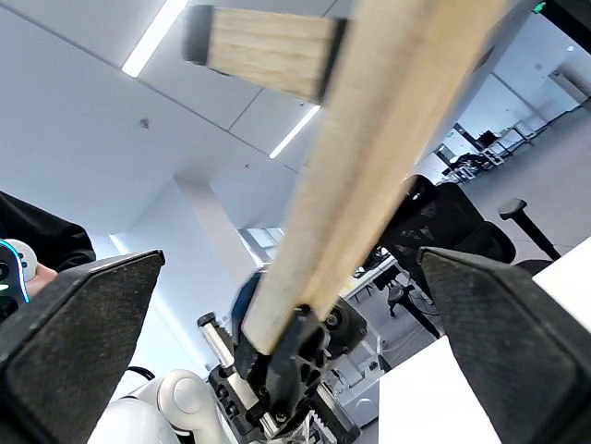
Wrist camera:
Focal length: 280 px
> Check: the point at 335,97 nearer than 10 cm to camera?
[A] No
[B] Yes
B
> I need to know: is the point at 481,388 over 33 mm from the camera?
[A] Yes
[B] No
A
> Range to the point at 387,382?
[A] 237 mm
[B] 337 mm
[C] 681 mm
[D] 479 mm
C
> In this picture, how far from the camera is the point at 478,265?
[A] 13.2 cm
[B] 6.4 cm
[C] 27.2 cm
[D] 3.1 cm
B
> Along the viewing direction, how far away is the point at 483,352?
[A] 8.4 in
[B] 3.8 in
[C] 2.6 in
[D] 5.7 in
C
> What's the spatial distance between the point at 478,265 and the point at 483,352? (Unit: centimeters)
2.1 cm
